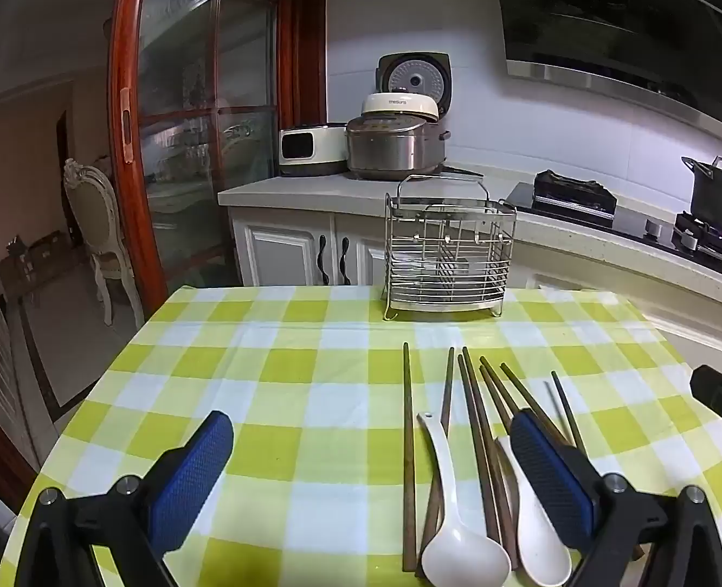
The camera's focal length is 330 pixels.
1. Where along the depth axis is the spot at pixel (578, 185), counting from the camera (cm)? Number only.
66.4
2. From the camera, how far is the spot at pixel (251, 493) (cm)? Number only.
21.1
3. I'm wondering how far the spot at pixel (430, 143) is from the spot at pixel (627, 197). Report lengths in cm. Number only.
69.6
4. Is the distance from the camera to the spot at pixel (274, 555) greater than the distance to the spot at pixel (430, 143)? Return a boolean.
False
